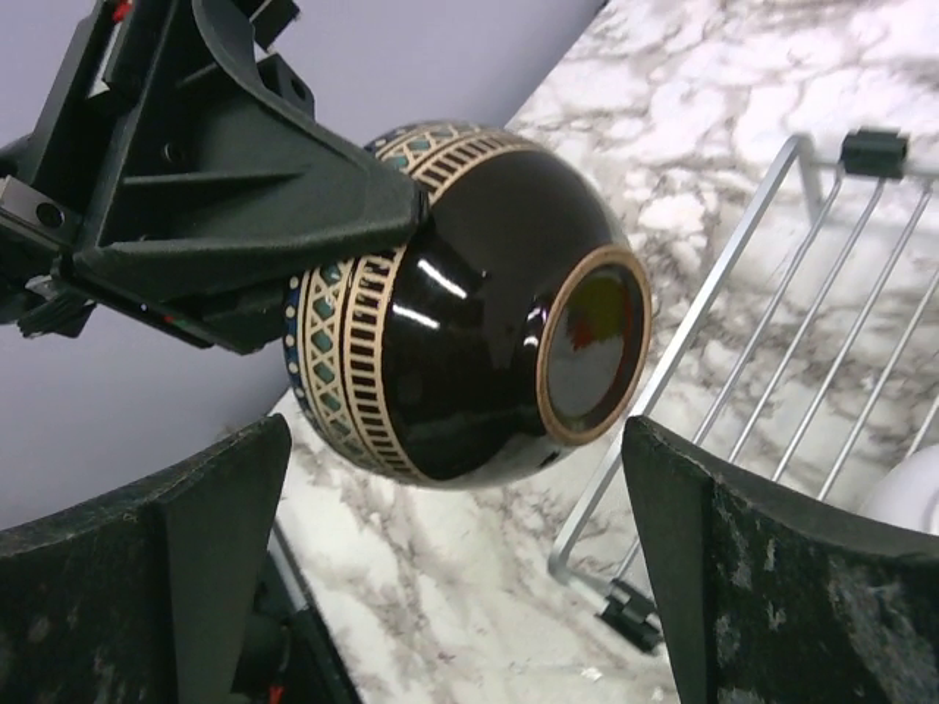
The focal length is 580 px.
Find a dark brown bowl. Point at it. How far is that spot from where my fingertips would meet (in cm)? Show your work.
Where the fingertips would meet: pixel (451, 431), depth ~ 14.9 cm
Dark brown bowl: pixel (458, 358), depth ~ 12.9 cm
Forward = object depth - fingertip depth = 12.9 - 14.9 = -2.0 cm
Right of the fingertips ~ 0.2 cm
Down from the fingertips ~ -1.9 cm
Distance = sqrt(forward**2 + right**2 + down**2) = sqrt((-2.0)**2 + 0.2**2 + (-1.9)**2) = 2.8 cm
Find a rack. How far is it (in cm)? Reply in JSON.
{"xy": [872, 169], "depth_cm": 32.2}
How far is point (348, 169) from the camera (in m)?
0.134
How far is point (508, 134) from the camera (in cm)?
15.3
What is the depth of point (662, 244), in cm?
46.8
